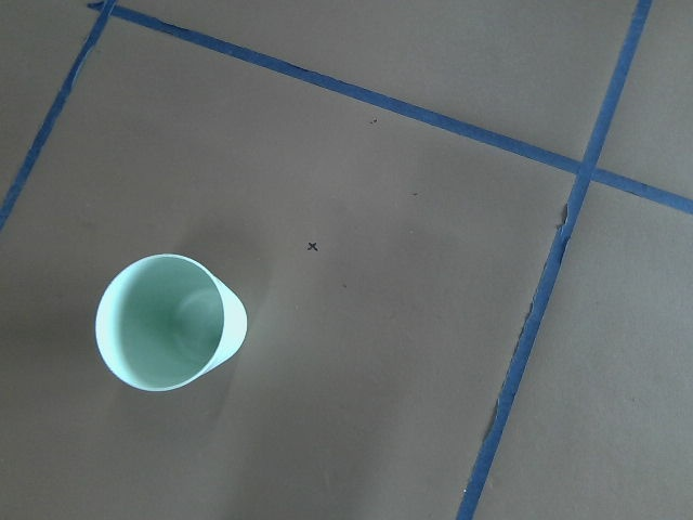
Camera-to-surface at [107, 402] range? No need to be exact.
Answer: Around 360 mm.
Camera-to-surface at [9, 480] range? No need to be exact.
Answer: Around 356 mm.
Camera-to-surface at [142, 347] range? No need to be exact.
Answer: Around 321 mm.
Camera-to-surface at [14, 375] range? No need to be exact.
Answer: Around 368 mm.
Camera-to-surface at [220, 150] range? No need to be exact.
Answer: Around 383 mm.
